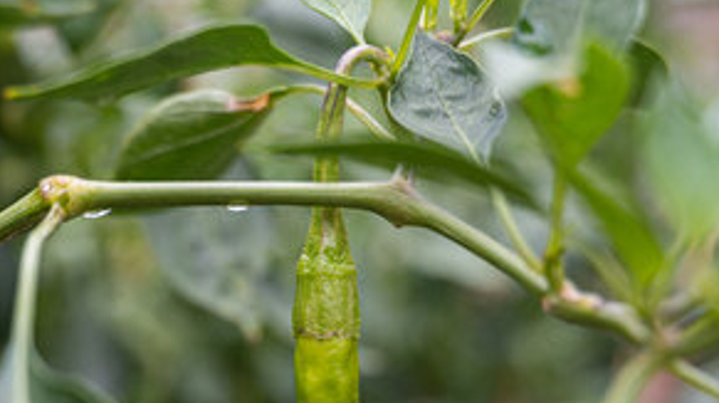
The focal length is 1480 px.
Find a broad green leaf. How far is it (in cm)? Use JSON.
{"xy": [174, 65], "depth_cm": 27.5}
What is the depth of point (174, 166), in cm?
30.4
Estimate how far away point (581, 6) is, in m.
0.281
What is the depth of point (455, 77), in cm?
27.4
